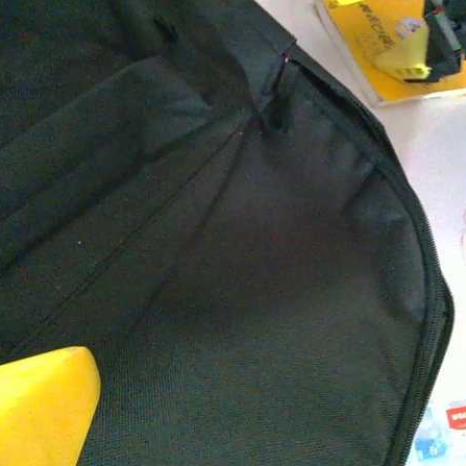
Thinking about the yellow booklet at (x=363, y=28), would the bag at (x=189, y=210) need to go farther away from the camera or closer to the camera to end up in the same spot?
farther
To reach the bag at (x=189, y=210), does the yellow booklet at (x=363, y=28) need to go left or right, judging by the image?
left
For the bag at (x=189, y=210) to reach the yellow booklet at (x=363, y=28), which vertical direction in the image does it need to move?
up
